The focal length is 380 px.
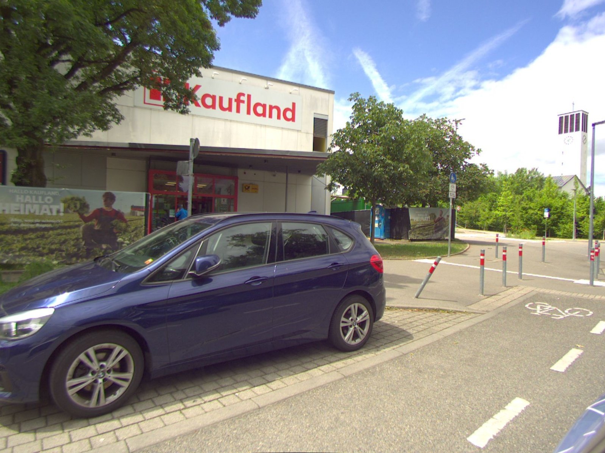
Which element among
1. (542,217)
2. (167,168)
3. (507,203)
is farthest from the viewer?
(507,203)

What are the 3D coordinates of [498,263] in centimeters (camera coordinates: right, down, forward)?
(651, 119, 1255)

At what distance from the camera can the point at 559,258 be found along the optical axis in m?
14.3

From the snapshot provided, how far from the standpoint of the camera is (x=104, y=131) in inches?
822

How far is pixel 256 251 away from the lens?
13.7ft

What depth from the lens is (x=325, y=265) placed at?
410 centimetres

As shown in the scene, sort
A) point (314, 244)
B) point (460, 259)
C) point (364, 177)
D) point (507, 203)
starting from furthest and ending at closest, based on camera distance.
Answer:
point (507, 203), point (364, 177), point (460, 259), point (314, 244)

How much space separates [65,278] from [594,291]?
993cm

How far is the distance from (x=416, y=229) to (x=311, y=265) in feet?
64.7

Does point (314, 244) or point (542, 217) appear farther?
point (542, 217)

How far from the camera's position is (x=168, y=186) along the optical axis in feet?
83.3

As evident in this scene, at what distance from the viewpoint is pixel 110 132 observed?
21011 millimetres

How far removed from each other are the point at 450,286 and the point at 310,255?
5.53 metres

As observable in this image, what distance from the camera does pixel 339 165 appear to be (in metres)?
16.2

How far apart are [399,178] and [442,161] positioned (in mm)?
7562

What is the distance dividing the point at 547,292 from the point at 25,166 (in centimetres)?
1648

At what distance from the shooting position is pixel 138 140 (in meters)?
21.6

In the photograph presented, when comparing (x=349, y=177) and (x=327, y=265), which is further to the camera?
(x=349, y=177)

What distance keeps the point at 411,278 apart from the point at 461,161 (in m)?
15.6

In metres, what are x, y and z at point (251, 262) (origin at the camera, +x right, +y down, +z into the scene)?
(-0.56, 0.38, 4.16)

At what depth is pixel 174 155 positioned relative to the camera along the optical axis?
20.6 metres

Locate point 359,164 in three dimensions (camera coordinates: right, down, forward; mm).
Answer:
(2254, -2385, 15029)

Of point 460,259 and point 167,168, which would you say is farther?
point 167,168
